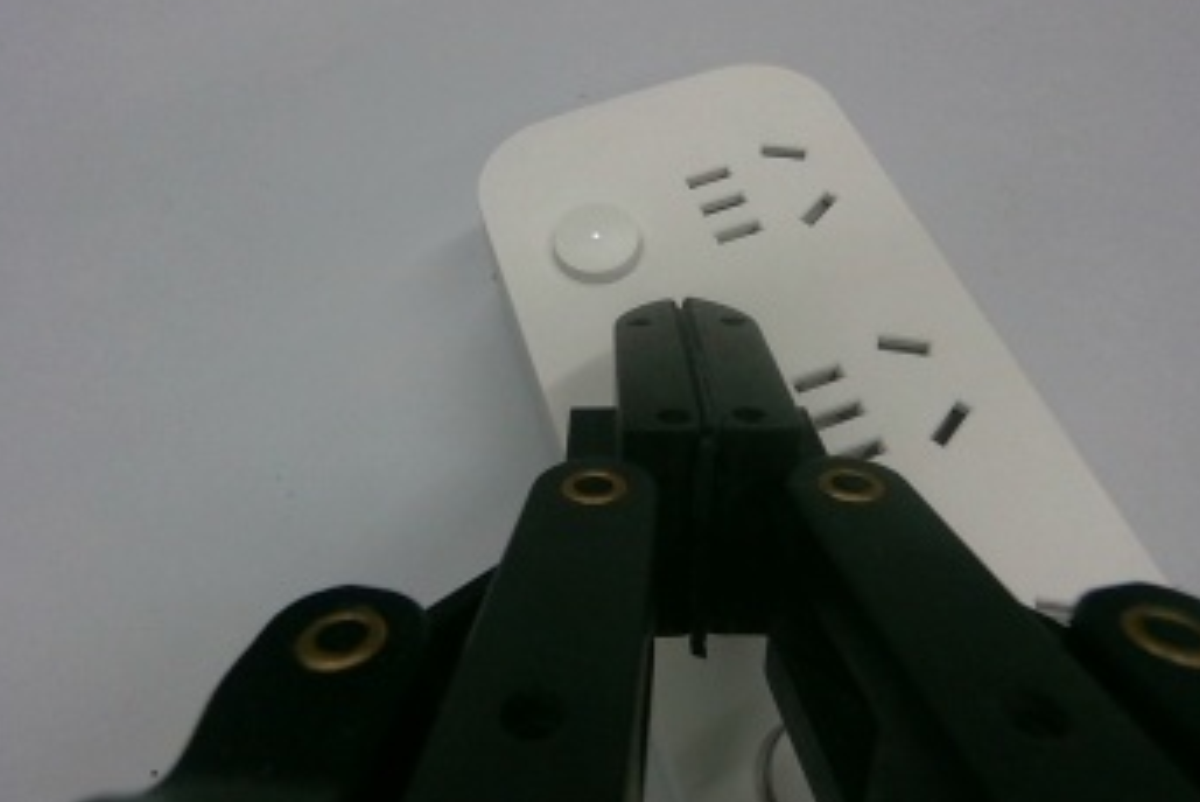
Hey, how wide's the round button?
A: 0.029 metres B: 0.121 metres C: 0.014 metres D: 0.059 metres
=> C
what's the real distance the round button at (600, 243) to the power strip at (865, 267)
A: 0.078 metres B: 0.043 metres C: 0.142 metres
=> B
